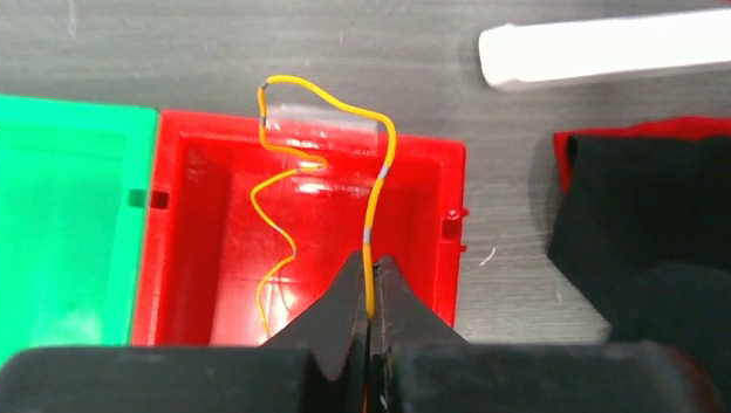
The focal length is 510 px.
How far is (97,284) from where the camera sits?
0.265 m

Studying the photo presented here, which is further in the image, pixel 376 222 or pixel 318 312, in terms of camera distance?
pixel 376 222

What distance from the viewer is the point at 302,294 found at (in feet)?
0.877

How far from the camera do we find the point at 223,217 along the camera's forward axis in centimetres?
26.2

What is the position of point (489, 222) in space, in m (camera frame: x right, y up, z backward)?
(0.068, -0.009, -0.277)

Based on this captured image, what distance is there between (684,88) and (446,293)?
206mm

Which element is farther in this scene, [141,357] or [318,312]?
[318,312]

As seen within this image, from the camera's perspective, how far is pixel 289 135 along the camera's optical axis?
19.7 cm

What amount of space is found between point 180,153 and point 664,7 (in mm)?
282

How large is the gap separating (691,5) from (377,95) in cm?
19.5

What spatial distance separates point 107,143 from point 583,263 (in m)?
0.233

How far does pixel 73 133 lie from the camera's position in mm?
206

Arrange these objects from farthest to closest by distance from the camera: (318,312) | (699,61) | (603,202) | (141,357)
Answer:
(699,61), (603,202), (318,312), (141,357)

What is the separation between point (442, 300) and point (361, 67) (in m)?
0.146

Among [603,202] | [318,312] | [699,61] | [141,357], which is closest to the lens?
[141,357]

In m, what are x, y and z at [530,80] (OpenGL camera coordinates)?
(0.087, 0.066, -0.263)

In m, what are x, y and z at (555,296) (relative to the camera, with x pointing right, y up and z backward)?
(0.105, -0.049, -0.275)

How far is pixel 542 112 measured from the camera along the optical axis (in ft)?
0.927

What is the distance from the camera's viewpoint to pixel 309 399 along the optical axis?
0.041 meters

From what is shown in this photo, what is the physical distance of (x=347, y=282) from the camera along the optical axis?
0.116 metres

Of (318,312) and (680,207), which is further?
(680,207)

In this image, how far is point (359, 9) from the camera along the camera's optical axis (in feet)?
0.930

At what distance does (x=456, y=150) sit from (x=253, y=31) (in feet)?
0.483
